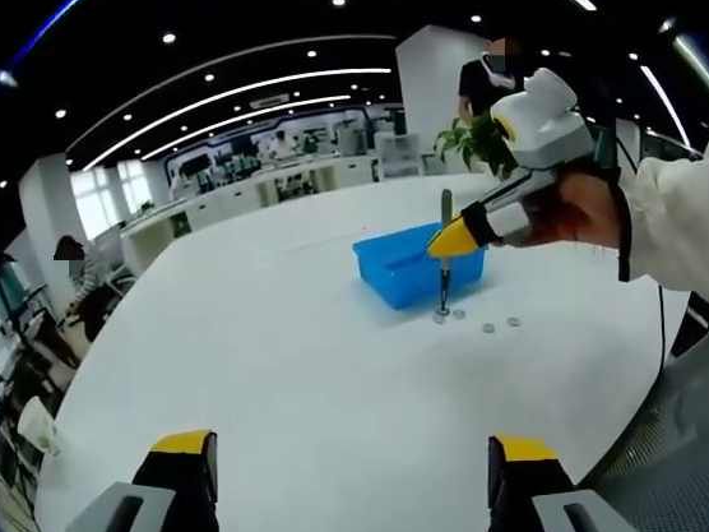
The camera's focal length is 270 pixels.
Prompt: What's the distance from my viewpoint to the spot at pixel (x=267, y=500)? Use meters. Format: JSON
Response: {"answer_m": 0.136}

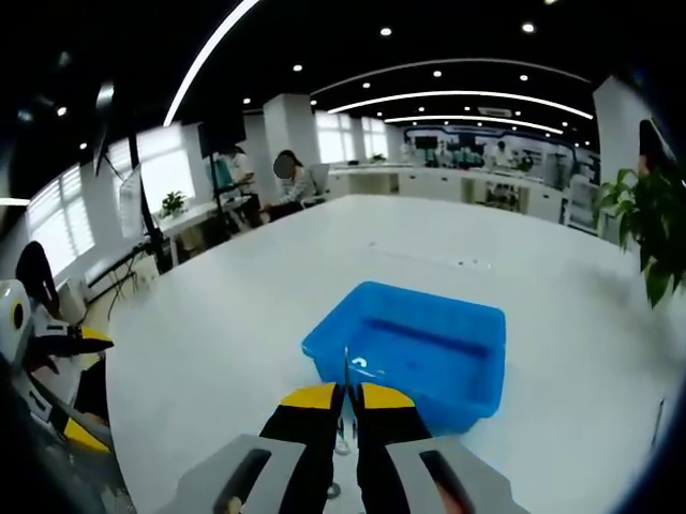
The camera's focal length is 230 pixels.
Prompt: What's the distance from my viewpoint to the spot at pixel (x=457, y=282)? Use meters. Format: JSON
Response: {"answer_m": 0.333}

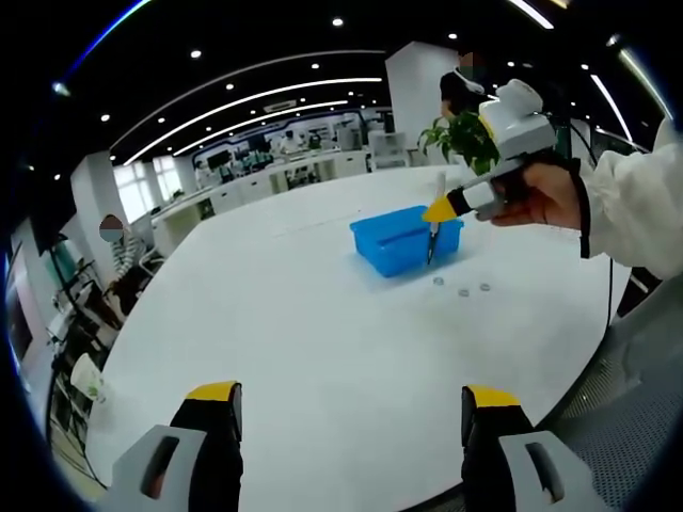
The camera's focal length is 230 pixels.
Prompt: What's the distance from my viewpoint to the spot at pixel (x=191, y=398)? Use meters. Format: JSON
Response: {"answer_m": 0.072}

